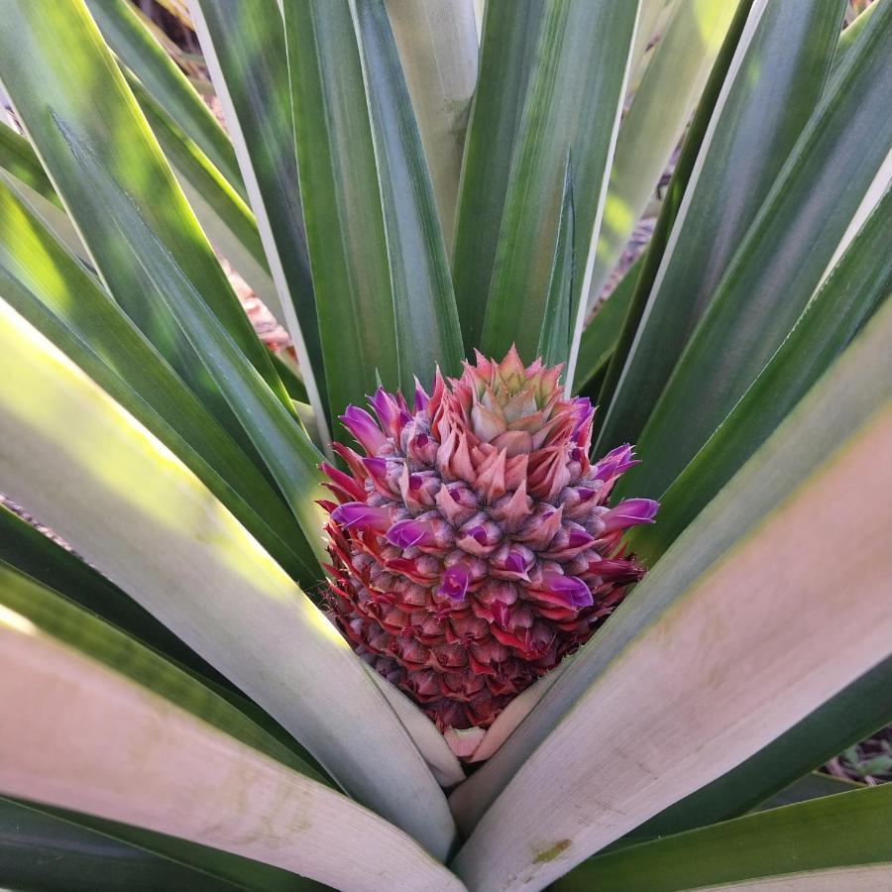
[request] At what distance from the camera does the purple flower petal at (361, 516) appear? (in cm) Digits only.
[reply] 33.0
[request] What's the z-distance of the long green leaf at (220, 360) from the camera? (in cm) Digits only.
[reply] 34.8
[request] In this picture, how far from the camera is the spot at (530, 139)? (in cm) Digits only.
[reply] 38.4
[request] Is the spot at (15, 427) further back in the scene than the spot at (329, 237)?
[reply] no
[request] The spot at (891, 138) closer than 30 centimeters to the lens?
[reply] no
[request] Taking depth into account, what's the distance between the purple flower petal at (361, 516) and the spot at (530, 139)? (in cm) Digits only.
[reply] 14.1
[request] What distance is there between the spot at (329, 237) and the spot at (15, 427)? (in cm) Digits only.
[reply] 19.4
